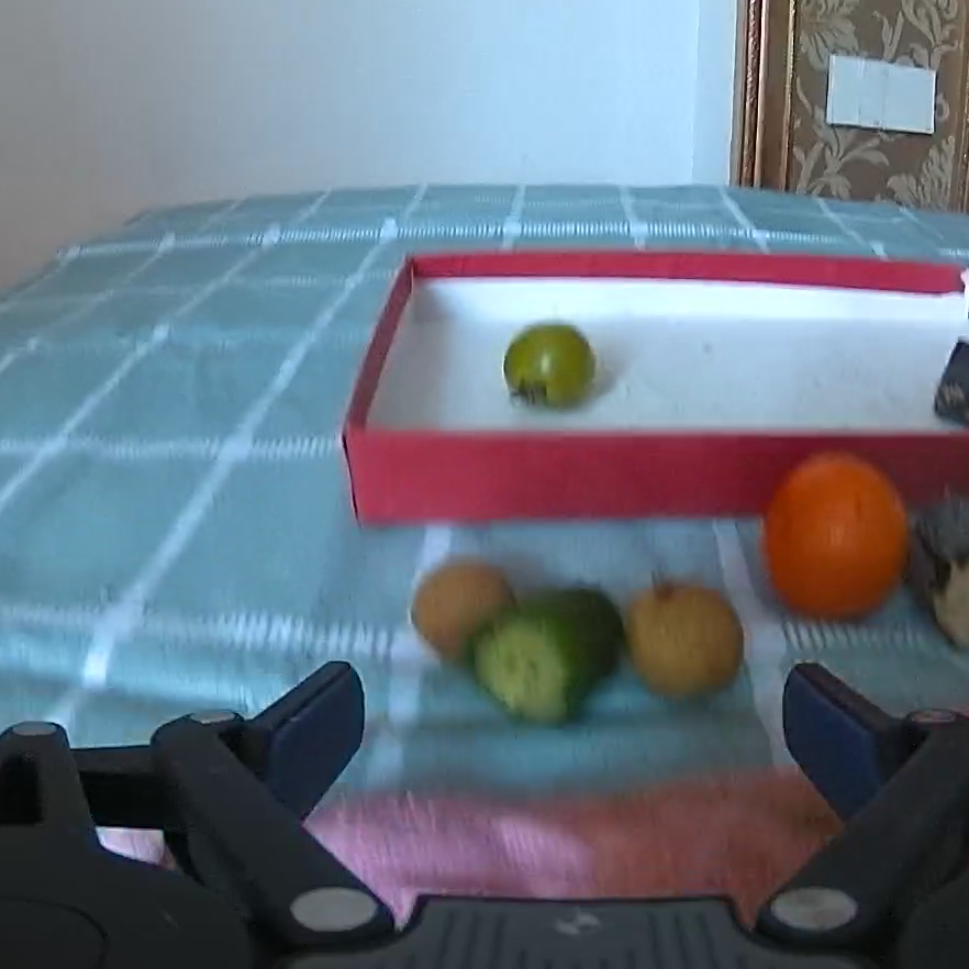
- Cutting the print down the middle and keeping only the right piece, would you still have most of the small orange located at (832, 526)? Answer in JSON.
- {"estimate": "yes"}
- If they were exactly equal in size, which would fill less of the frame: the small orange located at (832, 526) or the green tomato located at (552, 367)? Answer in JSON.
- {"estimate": "the green tomato"}
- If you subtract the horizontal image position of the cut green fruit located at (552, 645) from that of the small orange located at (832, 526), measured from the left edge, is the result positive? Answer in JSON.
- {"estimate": "yes"}
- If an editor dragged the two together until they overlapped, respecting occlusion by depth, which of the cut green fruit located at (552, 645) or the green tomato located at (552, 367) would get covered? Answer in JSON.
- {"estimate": "the green tomato"}
